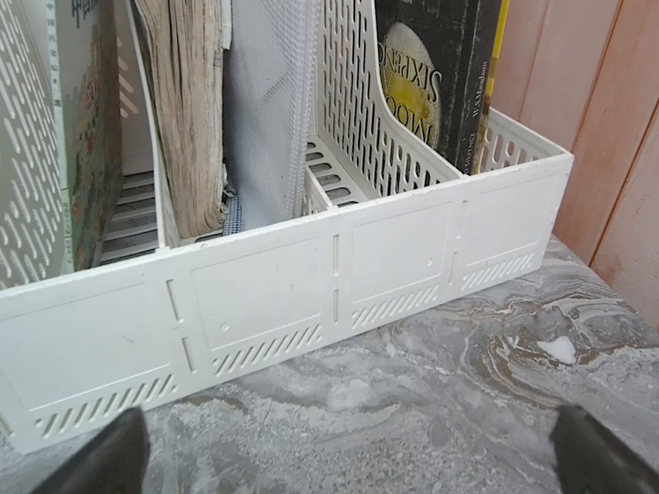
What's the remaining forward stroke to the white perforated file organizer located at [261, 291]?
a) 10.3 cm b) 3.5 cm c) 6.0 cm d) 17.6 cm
a) 10.3 cm

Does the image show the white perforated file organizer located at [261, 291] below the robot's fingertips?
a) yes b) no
b) no

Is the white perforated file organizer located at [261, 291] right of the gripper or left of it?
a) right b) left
b) left

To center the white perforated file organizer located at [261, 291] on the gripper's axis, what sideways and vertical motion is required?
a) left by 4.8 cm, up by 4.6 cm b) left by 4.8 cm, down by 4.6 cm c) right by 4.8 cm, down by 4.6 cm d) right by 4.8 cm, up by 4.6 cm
b) left by 4.8 cm, down by 4.6 cm

